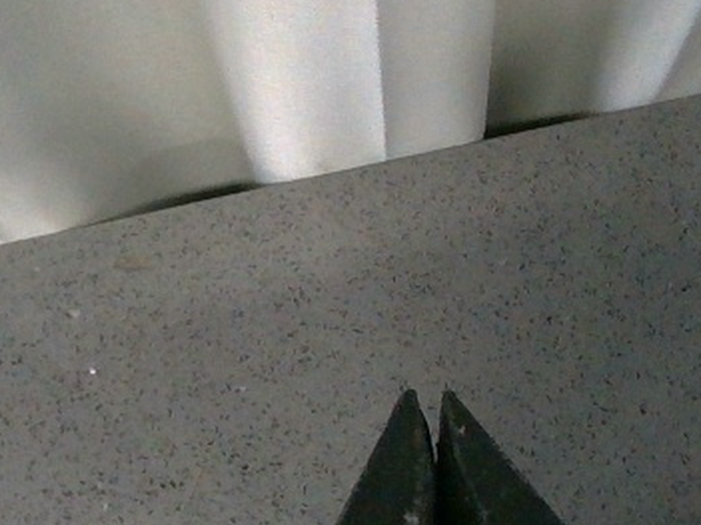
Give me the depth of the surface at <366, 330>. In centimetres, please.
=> 35.4 cm or so.
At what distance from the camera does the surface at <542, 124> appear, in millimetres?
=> That's 426 mm.
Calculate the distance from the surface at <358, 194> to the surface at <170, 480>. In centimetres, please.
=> approx 15.9 cm
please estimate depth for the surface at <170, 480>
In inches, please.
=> The surface at <170, 480> sits about 12.8 in away.
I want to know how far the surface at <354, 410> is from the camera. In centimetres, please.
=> The depth is 33.6 cm.
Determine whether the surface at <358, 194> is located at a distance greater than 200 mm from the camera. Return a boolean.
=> True
